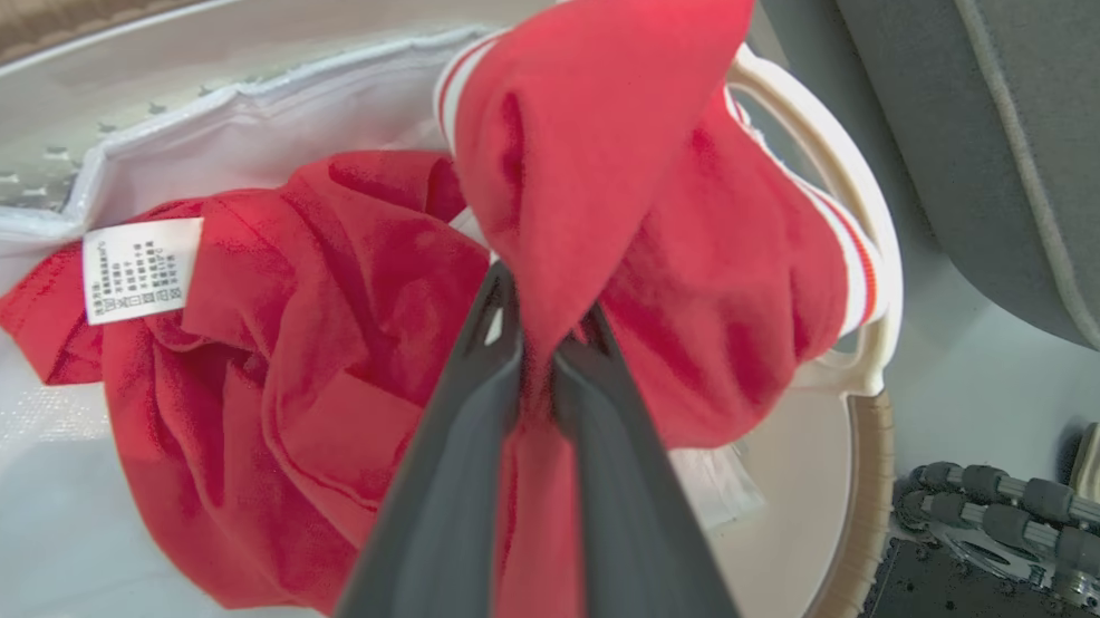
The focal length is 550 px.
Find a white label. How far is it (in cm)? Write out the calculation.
Position in the image: (142, 268)
Edge pixels: (139, 223), (149, 314)
Size in pixels = sqrt((149 - 139)**2 + (314 - 223)**2) = 92 px
Actual size ~ 2.8 cm
Depth = focal length * actual size / size in pixels = 550 * 2.8 / 92 = 16.7 cm
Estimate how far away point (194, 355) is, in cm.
17.6
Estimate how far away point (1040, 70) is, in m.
0.262
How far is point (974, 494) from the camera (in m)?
0.319
